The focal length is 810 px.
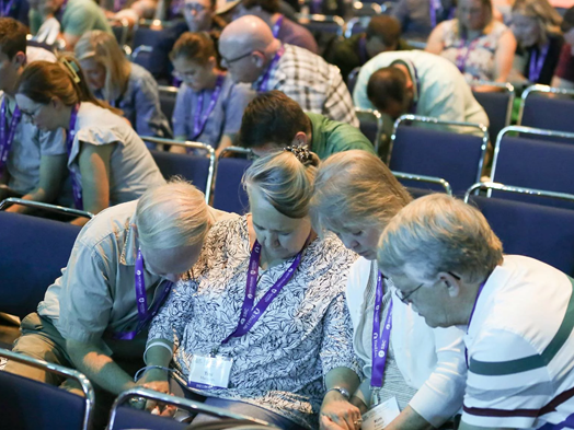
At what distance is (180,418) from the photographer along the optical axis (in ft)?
7.65

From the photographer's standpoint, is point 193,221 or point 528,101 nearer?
point 193,221

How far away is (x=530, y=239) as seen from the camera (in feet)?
10.8

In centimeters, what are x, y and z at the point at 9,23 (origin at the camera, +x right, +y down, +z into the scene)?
(-150, -104, 444)

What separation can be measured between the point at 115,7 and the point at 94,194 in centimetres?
530

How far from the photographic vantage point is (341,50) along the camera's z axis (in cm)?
596

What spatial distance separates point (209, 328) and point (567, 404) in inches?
43.3

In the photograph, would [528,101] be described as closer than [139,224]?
No

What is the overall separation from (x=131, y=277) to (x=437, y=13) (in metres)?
5.27

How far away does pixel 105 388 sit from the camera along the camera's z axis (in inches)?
96.8

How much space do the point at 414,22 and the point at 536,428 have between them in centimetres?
579

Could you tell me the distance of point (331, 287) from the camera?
2.40m

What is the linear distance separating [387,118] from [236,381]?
8.61ft

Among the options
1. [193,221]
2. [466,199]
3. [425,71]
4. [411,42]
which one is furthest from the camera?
[411,42]

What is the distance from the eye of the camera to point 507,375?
171cm

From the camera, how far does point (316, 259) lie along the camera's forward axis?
95.8 inches

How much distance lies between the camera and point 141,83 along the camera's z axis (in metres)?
4.84

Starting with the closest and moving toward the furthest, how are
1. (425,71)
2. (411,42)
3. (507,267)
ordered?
(507,267), (425,71), (411,42)

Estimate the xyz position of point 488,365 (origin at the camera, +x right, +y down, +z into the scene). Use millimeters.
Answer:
(433, 326, 1719)

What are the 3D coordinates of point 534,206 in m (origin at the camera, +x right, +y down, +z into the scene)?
(1.02, -0.04, 3.28)

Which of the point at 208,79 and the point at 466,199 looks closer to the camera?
the point at 466,199

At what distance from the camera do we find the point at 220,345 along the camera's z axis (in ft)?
7.99

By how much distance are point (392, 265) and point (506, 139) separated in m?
2.38
